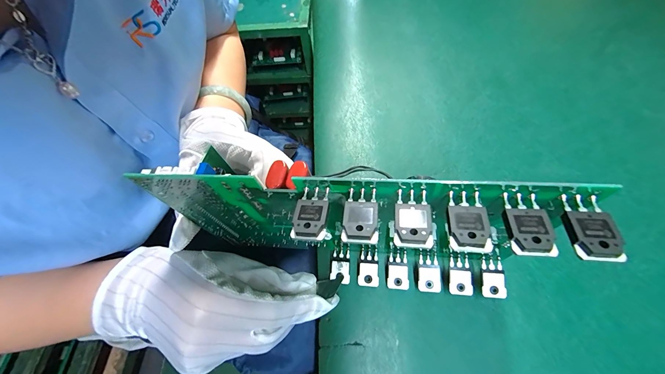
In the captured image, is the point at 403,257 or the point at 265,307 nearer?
the point at 265,307

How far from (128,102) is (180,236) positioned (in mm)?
125

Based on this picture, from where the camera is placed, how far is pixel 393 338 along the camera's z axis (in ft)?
0.698

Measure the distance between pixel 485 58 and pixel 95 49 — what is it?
39.2 cm

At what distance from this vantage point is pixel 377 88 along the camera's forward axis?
33.5cm

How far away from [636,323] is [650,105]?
0.807 ft

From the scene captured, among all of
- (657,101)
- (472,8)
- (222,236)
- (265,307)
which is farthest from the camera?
(472,8)

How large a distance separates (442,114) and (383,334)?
23.1 centimetres

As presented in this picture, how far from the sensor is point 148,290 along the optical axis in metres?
0.190

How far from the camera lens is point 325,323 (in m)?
0.221

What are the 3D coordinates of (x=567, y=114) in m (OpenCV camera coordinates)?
(0.257, -0.080, 0.309)

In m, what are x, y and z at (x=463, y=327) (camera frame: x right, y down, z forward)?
(0.099, 0.106, 0.213)

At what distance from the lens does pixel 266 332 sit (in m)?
0.192

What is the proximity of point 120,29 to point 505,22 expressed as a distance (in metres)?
0.447

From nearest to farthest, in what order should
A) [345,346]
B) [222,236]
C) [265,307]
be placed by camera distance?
[265,307] < [345,346] < [222,236]

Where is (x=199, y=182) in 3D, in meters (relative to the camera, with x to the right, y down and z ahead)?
(-0.072, -0.002, 0.153)

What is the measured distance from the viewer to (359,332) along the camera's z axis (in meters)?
0.215

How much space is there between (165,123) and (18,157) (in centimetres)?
10.1

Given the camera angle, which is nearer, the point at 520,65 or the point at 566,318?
the point at 566,318

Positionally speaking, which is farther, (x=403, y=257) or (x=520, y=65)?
(x=520, y=65)

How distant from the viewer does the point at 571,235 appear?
11.3 centimetres

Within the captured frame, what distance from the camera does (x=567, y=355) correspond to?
20.3 centimetres

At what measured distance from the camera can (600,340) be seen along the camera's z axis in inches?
8.13
